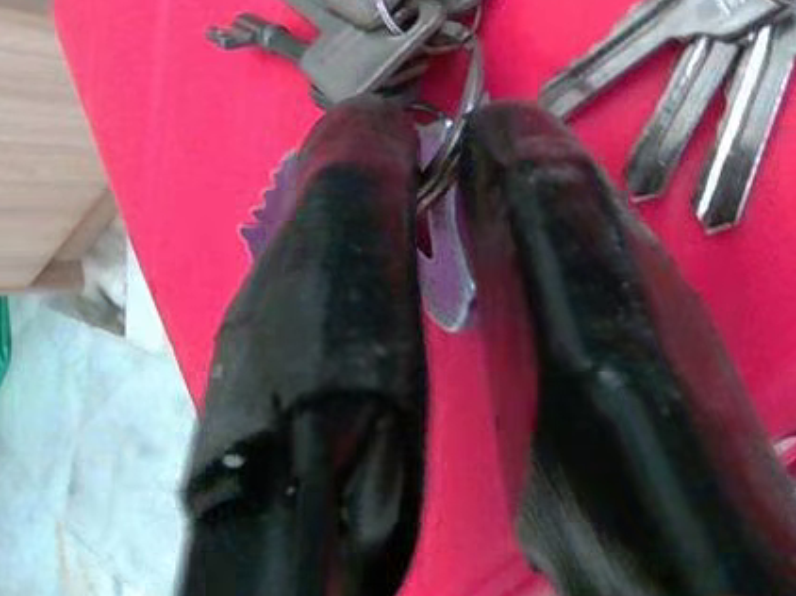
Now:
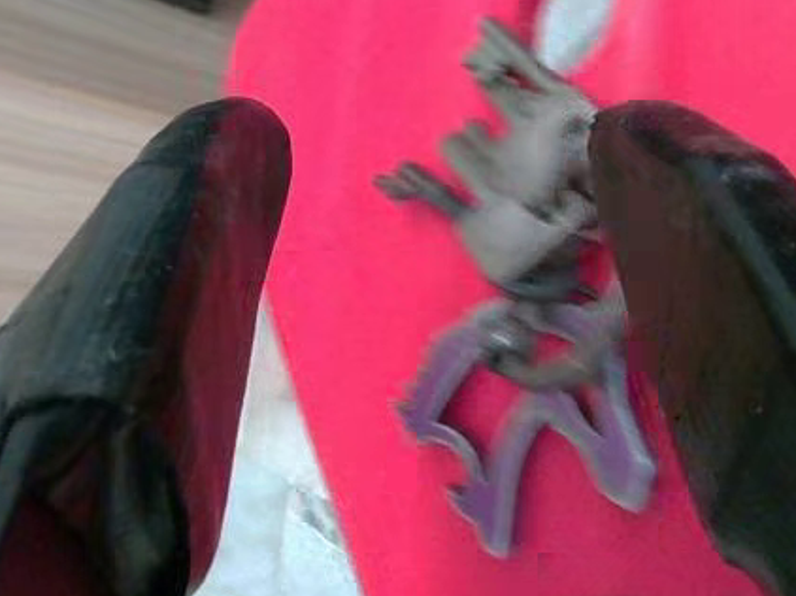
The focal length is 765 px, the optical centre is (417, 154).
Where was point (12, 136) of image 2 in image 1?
out of view
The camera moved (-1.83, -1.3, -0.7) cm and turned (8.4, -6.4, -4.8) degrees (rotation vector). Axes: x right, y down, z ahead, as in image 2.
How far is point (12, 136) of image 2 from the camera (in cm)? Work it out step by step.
Match in image 1: out of view, so can't triangulate
Depth ~ 70.4 cm
